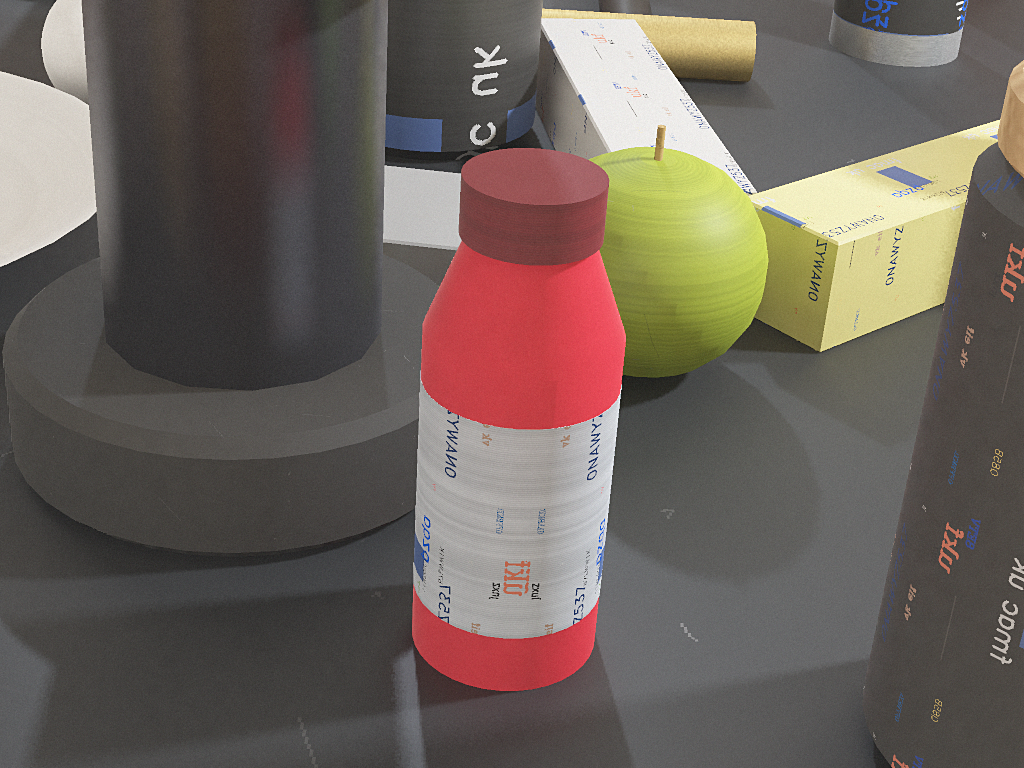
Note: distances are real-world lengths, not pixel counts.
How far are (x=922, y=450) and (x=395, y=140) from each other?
1.151 ft

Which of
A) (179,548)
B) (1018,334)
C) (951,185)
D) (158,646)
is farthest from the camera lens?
(951,185)

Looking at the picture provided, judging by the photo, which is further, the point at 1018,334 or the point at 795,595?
the point at 795,595

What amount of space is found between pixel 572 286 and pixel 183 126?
107 millimetres

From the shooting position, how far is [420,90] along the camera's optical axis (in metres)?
0.622

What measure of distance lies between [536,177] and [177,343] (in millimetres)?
119

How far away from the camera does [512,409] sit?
332 mm

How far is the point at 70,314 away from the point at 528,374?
0.165 metres

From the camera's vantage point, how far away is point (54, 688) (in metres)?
0.360

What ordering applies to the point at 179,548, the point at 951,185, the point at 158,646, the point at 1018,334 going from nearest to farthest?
the point at 1018,334 < the point at 158,646 < the point at 179,548 < the point at 951,185

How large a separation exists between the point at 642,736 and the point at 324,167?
0.497 feet

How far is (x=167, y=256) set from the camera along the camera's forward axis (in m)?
0.393

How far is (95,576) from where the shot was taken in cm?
39.6

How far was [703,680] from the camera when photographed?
1.231ft

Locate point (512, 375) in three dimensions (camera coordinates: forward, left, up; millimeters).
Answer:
(328, 0, 2)

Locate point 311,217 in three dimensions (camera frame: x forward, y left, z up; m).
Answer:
(0.392, 0.048, 0.040)

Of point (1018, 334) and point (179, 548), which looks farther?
point (179, 548)

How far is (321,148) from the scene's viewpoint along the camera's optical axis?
38.6cm

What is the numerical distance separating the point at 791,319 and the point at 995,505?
0.226 metres

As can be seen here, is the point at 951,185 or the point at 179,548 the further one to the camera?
the point at 951,185

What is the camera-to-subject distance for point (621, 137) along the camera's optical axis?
0.575 meters

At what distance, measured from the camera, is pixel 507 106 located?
0.639 meters

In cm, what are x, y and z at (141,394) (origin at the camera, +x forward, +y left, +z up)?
(40.4, 9.2, -0.3)
